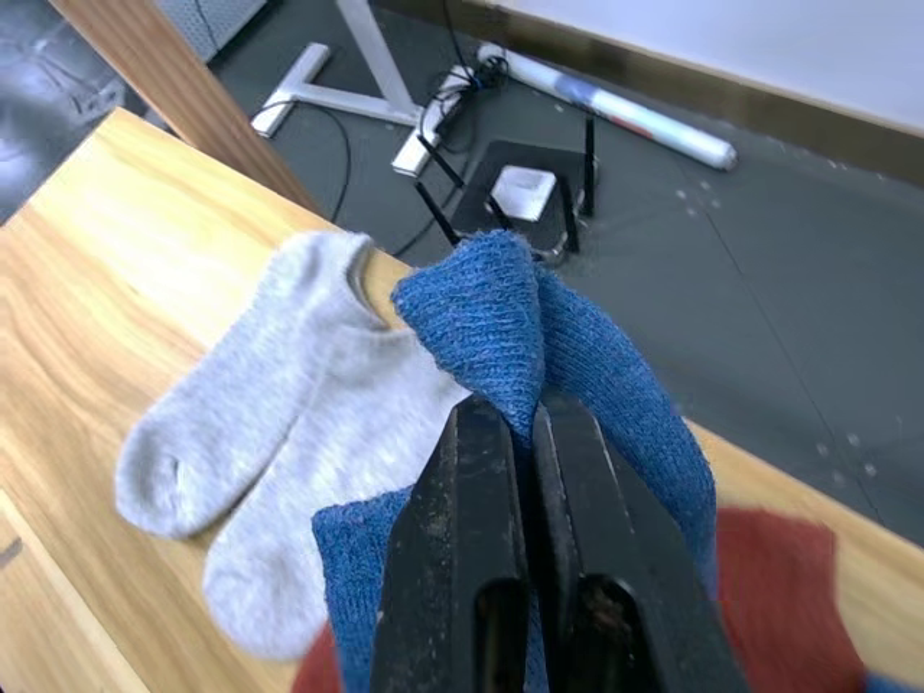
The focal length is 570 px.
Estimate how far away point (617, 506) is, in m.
0.07
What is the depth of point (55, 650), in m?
0.28
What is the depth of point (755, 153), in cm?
100.5
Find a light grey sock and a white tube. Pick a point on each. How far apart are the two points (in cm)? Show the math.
Light grey sock: pixel (204, 443), depth ≈ 29.1 cm
White tube: pixel (672, 133), depth ≈ 102.2 cm
Difference across the image ≈ 67.5 cm
Depth difference = 102.2 - 29.1 = 73.1 cm
Straight-line distance = √(difference across the image² + depth difference²) = √(67.5² + 73.1²) = 99.5 cm
